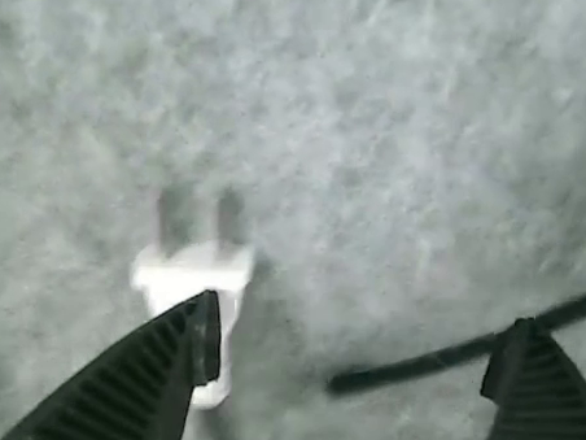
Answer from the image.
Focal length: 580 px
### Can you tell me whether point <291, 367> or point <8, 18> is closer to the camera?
point <8, 18>

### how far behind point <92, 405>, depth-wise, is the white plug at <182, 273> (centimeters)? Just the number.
3.1

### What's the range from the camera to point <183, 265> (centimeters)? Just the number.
12.4

